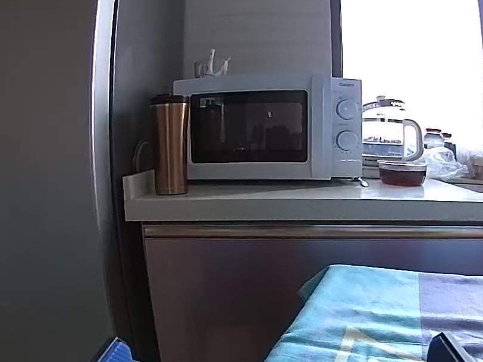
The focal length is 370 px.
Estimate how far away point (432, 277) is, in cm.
48.7
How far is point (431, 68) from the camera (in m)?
1.24
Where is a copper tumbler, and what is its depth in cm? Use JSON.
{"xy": [172, 107], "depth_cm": 66.9}
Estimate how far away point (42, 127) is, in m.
0.53
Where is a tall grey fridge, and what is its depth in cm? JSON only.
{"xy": [30, 30], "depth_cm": 48.2}
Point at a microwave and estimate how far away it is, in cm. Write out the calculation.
Position in the image: (251, 126)
Edges: (267, 74), (267, 179)
Apparent size = 179 - 74 = 105 px
Real size: about 24.3 cm
Depth = focal length * real size / apparent size = 370 * 24.3 / 105 = 85.6 cm
